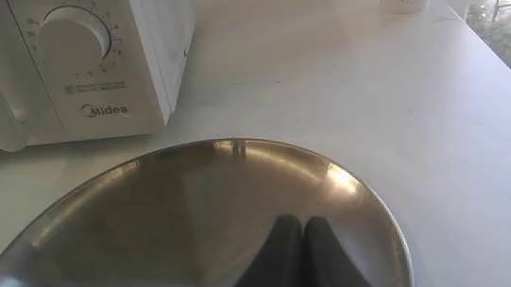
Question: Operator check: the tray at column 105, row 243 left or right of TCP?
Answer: Left

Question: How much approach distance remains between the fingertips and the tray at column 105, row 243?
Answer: About 6.5 inches

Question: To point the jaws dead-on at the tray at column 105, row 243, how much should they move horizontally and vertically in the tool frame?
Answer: 5.0 inches left / 4.2 inches down

